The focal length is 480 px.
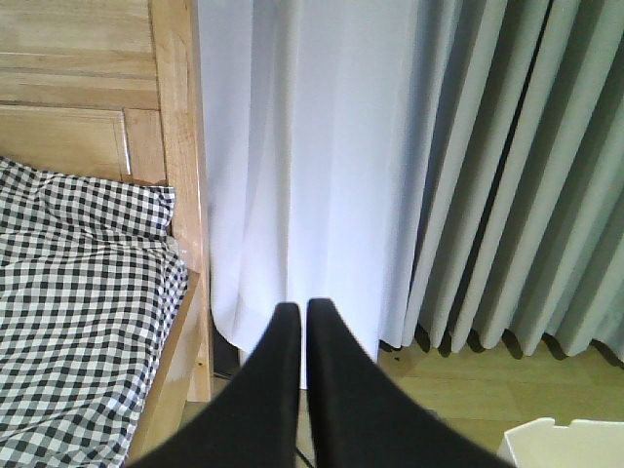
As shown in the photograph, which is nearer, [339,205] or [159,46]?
[159,46]

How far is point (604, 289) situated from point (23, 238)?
1349 millimetres

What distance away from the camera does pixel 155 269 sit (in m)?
0.80

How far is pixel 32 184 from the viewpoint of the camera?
0.88 metres

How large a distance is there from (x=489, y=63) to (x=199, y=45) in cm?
59.1

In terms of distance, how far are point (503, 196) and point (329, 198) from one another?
0.43 metres

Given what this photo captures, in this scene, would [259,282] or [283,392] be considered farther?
[259,282]

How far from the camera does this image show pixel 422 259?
1.24 metres

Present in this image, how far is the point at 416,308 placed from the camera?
131.9cm

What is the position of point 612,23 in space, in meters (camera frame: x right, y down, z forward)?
(0.616, -0.379, 0.959)

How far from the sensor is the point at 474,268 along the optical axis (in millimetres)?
1250

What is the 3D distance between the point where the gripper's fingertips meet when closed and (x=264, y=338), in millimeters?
25

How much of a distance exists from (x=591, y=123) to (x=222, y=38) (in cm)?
85.3

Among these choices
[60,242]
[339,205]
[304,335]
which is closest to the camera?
[304,335]

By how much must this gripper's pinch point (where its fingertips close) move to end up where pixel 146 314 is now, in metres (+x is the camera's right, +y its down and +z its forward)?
(-0.231, 0.119, 0.609)

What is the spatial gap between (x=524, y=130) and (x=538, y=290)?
1.623 feet

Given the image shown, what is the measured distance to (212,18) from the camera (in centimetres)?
90.3

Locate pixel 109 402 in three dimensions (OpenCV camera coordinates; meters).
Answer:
(-0.231, 0.226, 0.591)

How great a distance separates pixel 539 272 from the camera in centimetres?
131.0

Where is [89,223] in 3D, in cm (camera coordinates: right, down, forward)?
(-38.2, 1.5, 87.8)

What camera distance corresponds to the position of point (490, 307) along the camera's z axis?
1.35 m

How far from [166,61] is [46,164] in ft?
1.03

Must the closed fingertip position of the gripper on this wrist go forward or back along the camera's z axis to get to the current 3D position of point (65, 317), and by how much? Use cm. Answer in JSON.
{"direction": "forward", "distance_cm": 57.7}

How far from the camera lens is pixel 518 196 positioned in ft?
3.97

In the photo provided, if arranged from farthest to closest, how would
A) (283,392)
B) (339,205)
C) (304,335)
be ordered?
1. (339,205)
2. (304,335)
3. (283,392)

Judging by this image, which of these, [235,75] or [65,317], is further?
[235,75]

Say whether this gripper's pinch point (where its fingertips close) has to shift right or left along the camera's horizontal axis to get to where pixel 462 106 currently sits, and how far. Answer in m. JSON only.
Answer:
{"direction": "right", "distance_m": 0.347}
